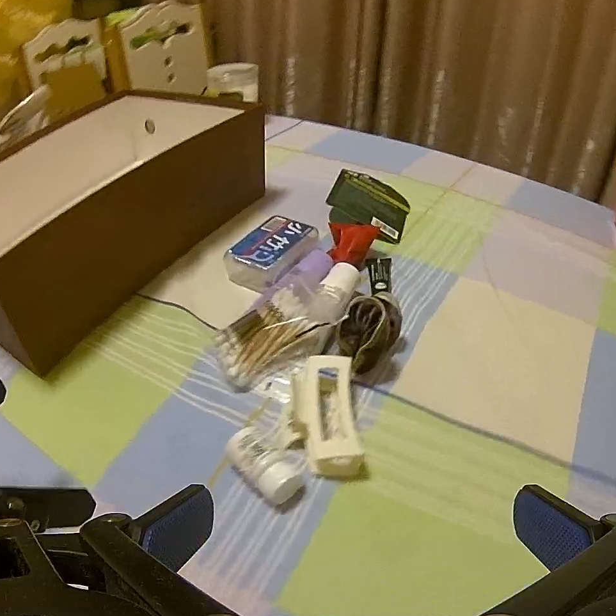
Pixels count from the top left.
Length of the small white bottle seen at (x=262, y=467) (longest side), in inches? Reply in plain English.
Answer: Along its longest axis, the small white bottle seen at (x=262, y=467) measures 2.1 inches.
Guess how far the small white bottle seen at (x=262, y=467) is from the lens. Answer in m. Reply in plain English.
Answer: Relative to the camera, the small white bottle seen at (x=262, y=467) sits at a depth of 0.282 metres.
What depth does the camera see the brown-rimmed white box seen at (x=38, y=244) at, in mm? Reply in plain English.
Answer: The brown-rimmed white box seen at (x=38, y=244) appears at a camera distance of 287 millimetres.
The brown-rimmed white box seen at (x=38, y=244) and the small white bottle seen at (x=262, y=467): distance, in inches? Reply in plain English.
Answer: Going straight from the brown-rimmed white box seen at (x=38, y=244) to the small white bottle seen at (x=262, y=467) covers 9.2 inches.
